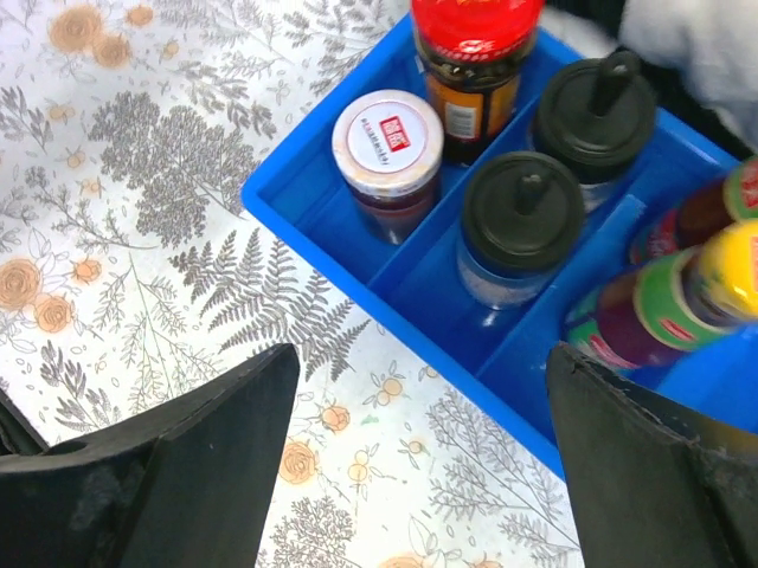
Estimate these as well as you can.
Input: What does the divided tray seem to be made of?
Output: Blue plastic
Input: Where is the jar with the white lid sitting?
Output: It is in the blue divided tray, next to the jar with the red lid.
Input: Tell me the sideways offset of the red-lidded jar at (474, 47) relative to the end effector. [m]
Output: right by 0.026
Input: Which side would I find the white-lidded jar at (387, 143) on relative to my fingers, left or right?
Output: left
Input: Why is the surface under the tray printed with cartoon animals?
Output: It isn't; it's printed with plants and flowers.
